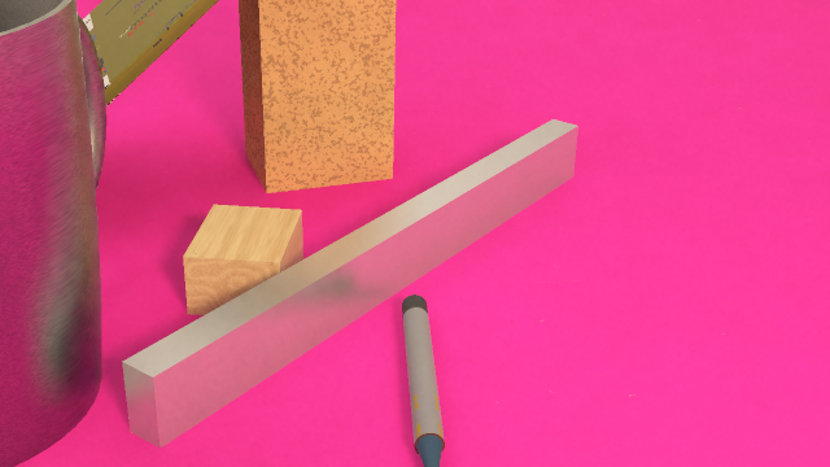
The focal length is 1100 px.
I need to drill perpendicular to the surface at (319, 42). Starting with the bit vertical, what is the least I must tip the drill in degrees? 90°
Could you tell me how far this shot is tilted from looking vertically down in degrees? 63°
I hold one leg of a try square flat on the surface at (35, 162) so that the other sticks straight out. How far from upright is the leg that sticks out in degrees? 89°
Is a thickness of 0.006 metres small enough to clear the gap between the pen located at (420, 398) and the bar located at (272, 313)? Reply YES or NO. YES
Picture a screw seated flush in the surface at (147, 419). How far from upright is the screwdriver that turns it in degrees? 90°
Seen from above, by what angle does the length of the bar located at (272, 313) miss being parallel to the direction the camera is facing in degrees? 35°
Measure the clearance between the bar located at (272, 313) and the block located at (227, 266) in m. 0.006 metres
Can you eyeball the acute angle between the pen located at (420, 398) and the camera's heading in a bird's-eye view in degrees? 4°
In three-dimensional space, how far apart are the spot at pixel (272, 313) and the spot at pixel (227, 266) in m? 0.035 metres
